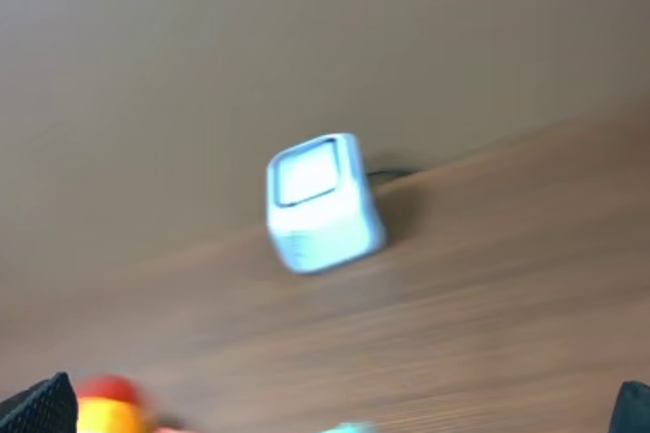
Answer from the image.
the white barcode scanner left/right of gripper: left
the white barcode scanner depth along approach from the fingertips: 38.5 cm
